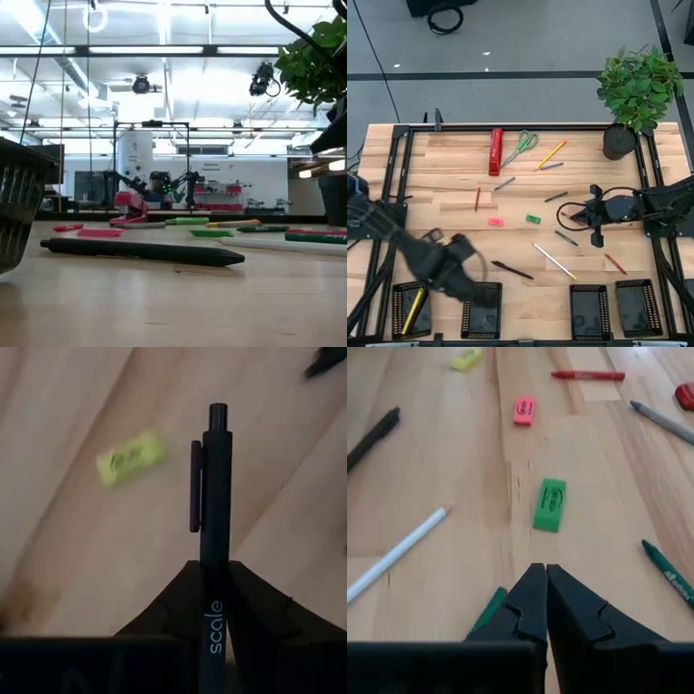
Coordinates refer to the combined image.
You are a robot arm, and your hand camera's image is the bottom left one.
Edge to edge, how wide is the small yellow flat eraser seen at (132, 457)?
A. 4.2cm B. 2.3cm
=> B.
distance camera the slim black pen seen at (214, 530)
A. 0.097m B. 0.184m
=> A.
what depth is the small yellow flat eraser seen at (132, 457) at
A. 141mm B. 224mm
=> B.
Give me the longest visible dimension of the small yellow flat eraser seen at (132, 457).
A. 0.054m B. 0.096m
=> A.
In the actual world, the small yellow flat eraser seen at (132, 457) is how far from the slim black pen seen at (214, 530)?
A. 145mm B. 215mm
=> A.
